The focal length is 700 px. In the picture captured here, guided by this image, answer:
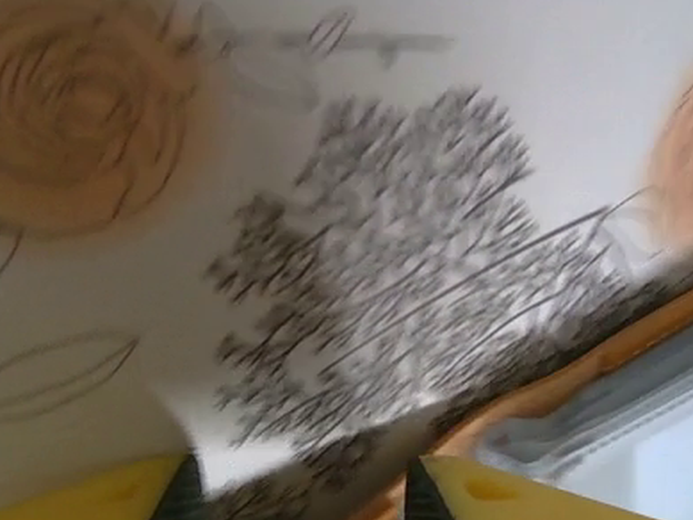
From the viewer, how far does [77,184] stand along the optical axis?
6.9 cm

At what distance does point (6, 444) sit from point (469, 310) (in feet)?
0.21

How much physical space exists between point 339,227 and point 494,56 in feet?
0.09

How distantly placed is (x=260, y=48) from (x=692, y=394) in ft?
0.29

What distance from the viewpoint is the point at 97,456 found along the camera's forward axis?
8.4 cm

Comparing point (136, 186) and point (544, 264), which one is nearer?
point (136, 186)

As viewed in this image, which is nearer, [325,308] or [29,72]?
[29,72]

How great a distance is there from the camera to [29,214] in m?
0.07

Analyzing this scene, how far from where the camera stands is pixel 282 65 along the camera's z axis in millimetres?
75

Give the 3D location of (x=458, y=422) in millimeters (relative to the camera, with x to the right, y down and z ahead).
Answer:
(18, 26, 113)

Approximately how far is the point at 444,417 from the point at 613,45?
0.195 feet

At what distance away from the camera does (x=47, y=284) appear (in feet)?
0.24

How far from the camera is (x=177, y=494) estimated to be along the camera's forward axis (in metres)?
0.08

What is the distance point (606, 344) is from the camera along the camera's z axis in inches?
4.71

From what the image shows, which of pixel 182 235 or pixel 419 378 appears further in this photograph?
pixel 419 378

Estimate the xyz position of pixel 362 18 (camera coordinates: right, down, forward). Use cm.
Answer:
(0.2, -2.7, 7.7)

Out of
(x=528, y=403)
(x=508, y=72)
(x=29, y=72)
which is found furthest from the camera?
(x=528, y=403)

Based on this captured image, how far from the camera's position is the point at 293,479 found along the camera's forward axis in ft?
0.33

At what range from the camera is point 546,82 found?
92 millimetres

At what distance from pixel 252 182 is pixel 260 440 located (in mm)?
38

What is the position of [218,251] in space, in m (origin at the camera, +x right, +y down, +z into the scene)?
(-0.015, -0.001, 0.080)

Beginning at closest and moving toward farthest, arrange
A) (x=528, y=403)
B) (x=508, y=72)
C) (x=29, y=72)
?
(x=29, y=72) < (x=508, y=72) < (x=528, y=403)
